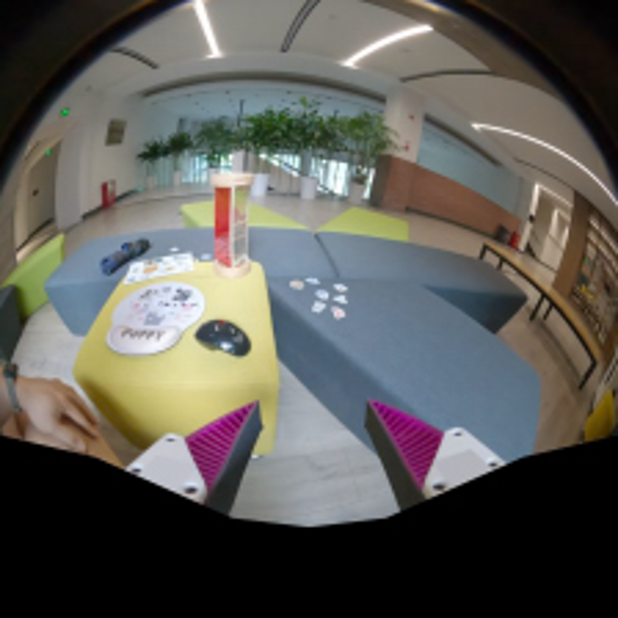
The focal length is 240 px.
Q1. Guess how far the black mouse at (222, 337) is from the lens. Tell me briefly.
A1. It's about 37.1 cm away.

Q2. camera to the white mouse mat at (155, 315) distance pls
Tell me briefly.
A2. 41.6 cm from the camera.

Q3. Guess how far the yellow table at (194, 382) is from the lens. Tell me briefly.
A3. Approximately 32.4 cm.

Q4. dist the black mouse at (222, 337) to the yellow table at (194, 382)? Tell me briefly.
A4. Estimated: 8.6 cm.

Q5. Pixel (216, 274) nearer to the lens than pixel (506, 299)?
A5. Yes.

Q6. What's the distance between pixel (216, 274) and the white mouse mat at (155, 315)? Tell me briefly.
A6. About 20.8 cm, straight-line.

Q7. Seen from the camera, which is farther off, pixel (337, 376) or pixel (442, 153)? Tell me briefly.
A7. It would be pixel (442, 153).

